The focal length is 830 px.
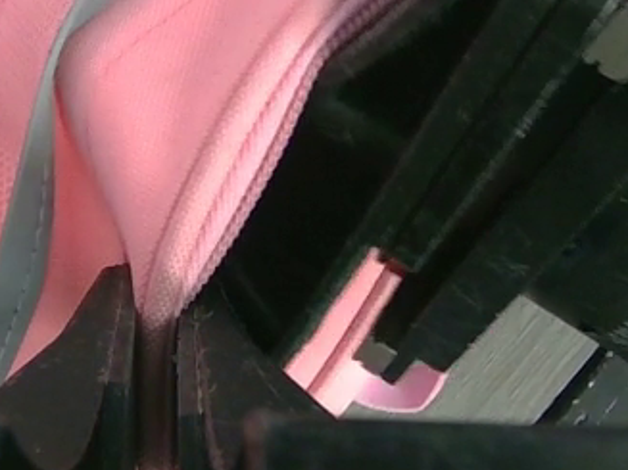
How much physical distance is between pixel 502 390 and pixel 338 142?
319 millimetres

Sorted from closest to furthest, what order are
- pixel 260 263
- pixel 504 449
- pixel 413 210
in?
pixel 504 449
pixel 413 210
pixel 260 263

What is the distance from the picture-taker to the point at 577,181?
0.128 metres

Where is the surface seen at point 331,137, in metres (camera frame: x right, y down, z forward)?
(0.002, -0.015, 0.127)

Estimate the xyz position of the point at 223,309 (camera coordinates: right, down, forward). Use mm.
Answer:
(-13, 11, 118)

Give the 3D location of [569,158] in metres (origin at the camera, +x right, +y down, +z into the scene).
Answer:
(0.036, -0.011, 0.127)

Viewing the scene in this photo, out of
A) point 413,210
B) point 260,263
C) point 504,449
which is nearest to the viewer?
point 504,449

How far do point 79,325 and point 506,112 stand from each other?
0.061 metres

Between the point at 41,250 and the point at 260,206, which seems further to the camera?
the point at 41,250

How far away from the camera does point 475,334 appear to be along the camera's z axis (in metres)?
0.154

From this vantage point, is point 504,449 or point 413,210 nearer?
point 504,449

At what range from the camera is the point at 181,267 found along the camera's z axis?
0.123m

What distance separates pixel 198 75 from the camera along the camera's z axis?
0.456 feet

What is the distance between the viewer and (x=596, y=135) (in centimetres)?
12.3

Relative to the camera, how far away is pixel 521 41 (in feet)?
0.325

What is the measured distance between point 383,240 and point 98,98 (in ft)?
0.192

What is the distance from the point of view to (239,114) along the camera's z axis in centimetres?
13.0

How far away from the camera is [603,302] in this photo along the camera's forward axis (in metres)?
0.150

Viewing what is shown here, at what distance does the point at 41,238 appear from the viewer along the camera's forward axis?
0.160 m

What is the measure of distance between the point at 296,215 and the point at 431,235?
24 mm

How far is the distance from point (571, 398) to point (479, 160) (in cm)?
35.7

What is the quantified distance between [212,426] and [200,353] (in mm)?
23

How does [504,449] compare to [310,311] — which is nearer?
[504,449]
